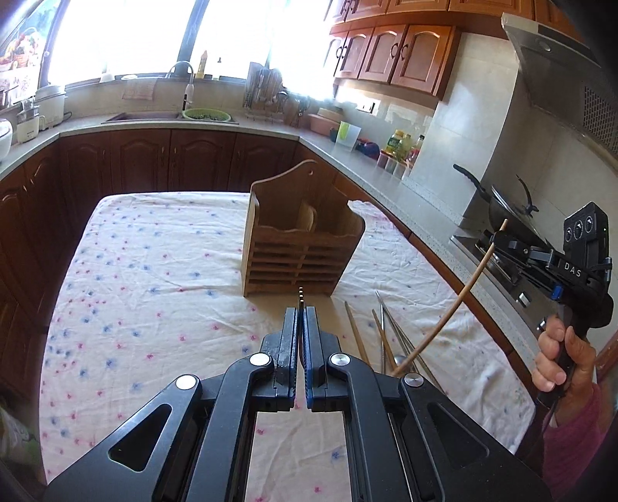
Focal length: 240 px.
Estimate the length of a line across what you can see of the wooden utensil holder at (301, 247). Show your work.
Actual size ~ 17.8 cm
Opposite edges: (302, 161), (303, 287)
Apparent size = sqrt((303 - 302)**2 + (287 - 161)**2) = 126 px
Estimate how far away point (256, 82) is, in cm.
125.7
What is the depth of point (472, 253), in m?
0.560
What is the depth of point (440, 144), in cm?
81.3
